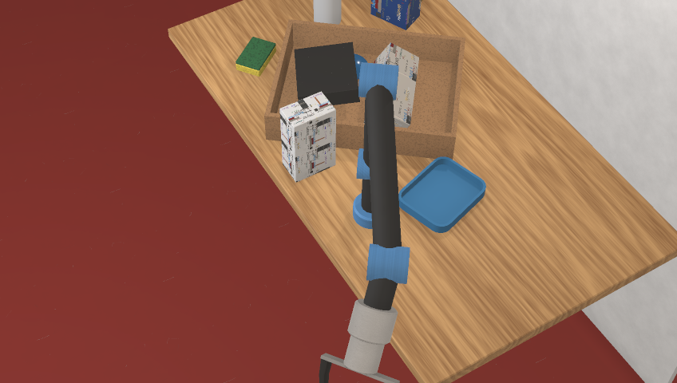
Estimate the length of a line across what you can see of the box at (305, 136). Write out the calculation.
Real size ≈ 11.0 cm
Edges: (281, 138), (335, 135)
Apparent size = √((335 − 281)² + (138 − 135)²) = 54 px
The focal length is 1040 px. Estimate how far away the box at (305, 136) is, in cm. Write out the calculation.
Depth = focal length × real size ÷ apparent size = 1040 × 11.0 ÷ 54 = 211.9 cm
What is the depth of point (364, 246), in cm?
204.9
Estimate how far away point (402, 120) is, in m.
2.161
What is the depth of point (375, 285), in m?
1.623
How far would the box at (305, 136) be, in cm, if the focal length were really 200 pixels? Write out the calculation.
Depth = focal length × real size ÷ apparent size = 200 × 11.0 ÷ 54 = 40.7 cm
